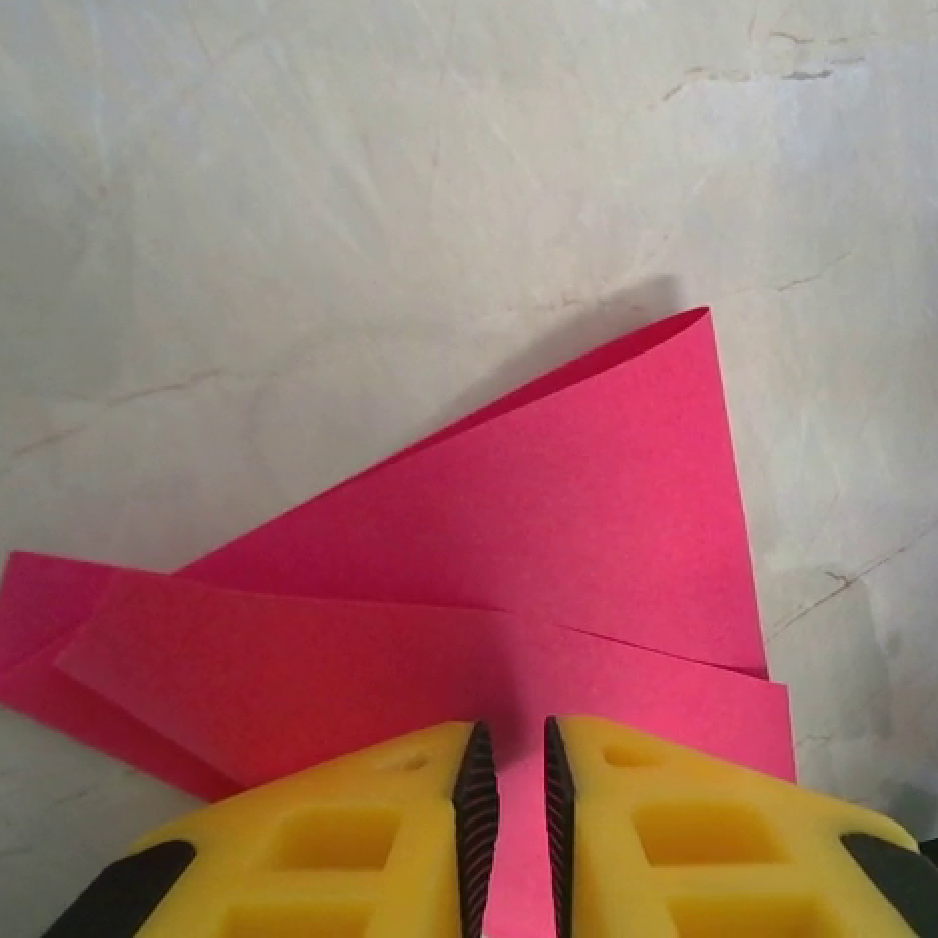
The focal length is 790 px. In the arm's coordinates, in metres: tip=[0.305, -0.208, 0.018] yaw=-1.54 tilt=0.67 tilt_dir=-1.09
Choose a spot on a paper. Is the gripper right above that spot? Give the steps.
Paper: pixel (559, 499)
Where the gripper would land: (502, 750)
Offset right in the picture ≈ 0.008 m
Offset up in the picture ≈ 0.030 m
Picture right, in the arm's axes = (cos(yaw), sin(yaw)) = (cos(-1.54), sin(-1.54)) = (0.031, -1.000)
Picture up, in the arm's axes = (-sin(yaw), cos(yaw)) = (1.000, 0.031)
Move = offset right * picture right + offset up * picture up = 0.008 * (0.031, -1.000) + 0.030 * (1.000, 0.031) = (0.030, -0.007) m
New position = tip + move = (0.305, -0.208) + (0.030, -0.007) = (0.335, -0.215) m
Length of the move = sqrt(0.030^2 + (-0.007)^2) = 0.031 m
Lined up (within 0.02 m)? 0.031 >= 0.02, so no
